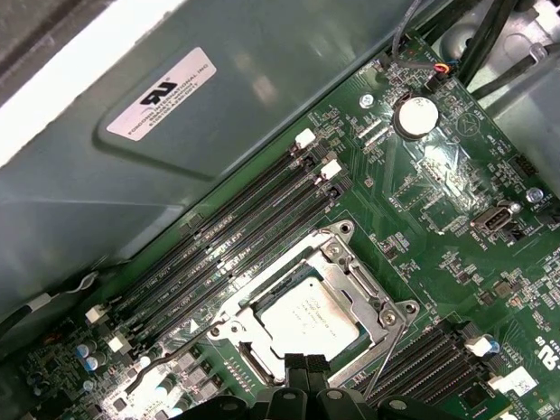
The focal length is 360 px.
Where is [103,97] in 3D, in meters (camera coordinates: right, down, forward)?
(-0.037, -0.024, 0.075)

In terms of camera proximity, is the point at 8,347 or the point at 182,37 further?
the point at 8,347

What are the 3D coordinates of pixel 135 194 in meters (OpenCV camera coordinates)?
(-0.055, -0.006, 0.135)

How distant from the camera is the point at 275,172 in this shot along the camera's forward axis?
197mm

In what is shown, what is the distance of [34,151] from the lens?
0.242 ft

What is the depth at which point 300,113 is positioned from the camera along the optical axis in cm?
19.4

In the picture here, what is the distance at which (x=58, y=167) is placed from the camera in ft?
0.28

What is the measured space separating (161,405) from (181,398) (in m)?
0.01

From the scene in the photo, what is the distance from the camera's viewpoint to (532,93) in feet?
0.66

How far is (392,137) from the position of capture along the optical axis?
7.60 inches

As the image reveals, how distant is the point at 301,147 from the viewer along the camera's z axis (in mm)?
184

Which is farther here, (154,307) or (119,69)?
(154,307)

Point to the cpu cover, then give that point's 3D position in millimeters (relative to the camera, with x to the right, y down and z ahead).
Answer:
(344, 263), at (34, 28, 190)

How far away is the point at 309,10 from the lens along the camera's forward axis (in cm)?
10.7

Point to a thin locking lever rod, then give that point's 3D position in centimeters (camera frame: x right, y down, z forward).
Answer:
[378, 373], at (5.3, 8.8, 19.1)

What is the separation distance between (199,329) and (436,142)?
167mm

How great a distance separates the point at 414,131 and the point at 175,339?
0.17 m

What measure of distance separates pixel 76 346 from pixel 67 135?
18.1 cm

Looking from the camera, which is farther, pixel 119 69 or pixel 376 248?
pixel 376 248
